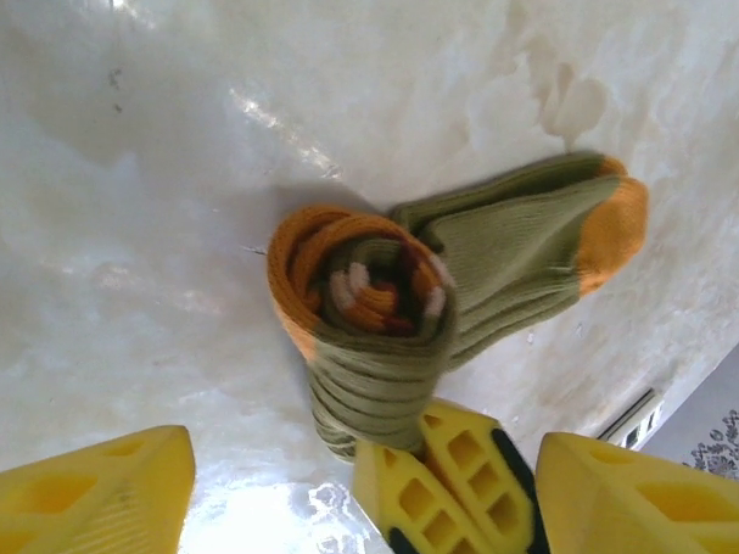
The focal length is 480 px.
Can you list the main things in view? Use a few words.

Socks, yellow gripper fingers, marbled surface

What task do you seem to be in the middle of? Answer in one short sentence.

Rolling up a pair of socks.

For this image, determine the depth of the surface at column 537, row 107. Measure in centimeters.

roughly 16.9 centimeters

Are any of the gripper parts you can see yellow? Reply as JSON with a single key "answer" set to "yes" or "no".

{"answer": "yes"}

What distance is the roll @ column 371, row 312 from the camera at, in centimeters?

roughly 13.5 centimeters

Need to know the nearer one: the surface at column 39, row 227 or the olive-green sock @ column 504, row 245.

the surface at column 39, row 227

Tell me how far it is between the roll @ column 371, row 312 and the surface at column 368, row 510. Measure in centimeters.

roughly 7.7 centimeters

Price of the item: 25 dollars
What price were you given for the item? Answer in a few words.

25 dollars

